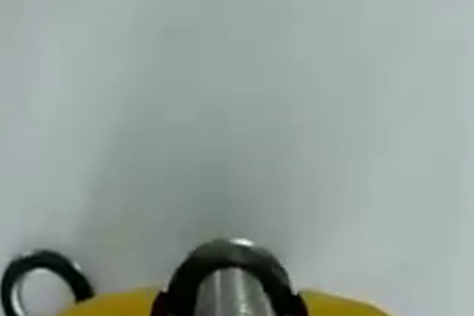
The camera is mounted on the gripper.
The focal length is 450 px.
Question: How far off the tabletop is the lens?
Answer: approximately 14.5 centimeters

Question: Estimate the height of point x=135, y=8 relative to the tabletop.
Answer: approximately 0.0 centimeters

